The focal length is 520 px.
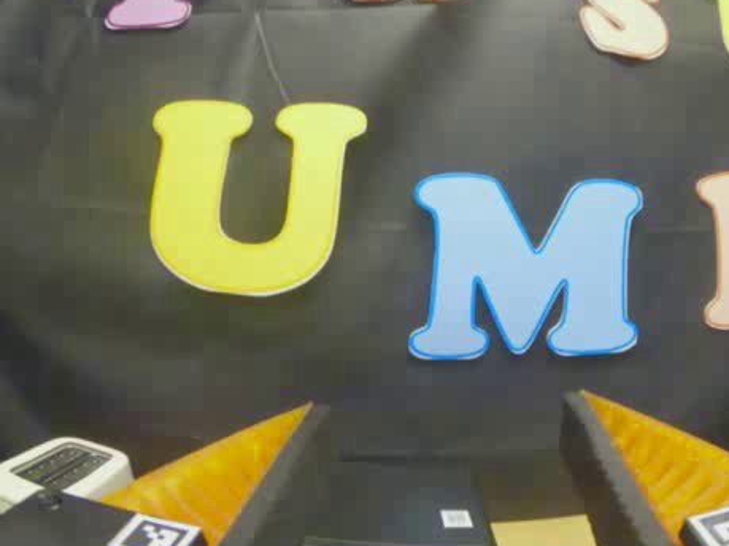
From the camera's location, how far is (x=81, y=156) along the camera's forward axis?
74.2 cm

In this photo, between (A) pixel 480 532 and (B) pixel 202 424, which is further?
(B) pixel 202 424

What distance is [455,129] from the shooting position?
724 mm

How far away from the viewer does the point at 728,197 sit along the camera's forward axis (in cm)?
67.5

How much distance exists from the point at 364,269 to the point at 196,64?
471 mm

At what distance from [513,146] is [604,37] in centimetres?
29.9

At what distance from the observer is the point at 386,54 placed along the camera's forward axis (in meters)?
0.73

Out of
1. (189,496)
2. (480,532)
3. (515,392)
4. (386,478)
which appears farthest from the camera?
(515,392)

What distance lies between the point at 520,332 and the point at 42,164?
84.3 centimetres

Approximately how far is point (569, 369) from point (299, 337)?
0.40 meters

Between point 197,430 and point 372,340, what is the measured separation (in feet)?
1.10

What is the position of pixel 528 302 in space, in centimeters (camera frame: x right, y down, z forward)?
(23.6, 5.4, 71.5)

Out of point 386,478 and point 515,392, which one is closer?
point 386,478

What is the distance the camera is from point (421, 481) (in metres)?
0.61

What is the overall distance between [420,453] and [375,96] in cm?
63.0

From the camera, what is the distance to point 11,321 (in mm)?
747

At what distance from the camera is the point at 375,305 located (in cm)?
73.4

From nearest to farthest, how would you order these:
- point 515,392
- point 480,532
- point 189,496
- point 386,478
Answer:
point 189,496 → point 480,532 → point 386,478 → point 515,392

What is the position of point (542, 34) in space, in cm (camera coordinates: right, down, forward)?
(29.0, -44.3, 71.2)

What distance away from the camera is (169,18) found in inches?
29.35

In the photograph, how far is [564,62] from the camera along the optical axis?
0.71m

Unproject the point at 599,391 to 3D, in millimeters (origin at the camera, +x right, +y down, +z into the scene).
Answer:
(353, 225, 716)

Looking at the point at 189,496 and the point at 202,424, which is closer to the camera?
the point at 189,496
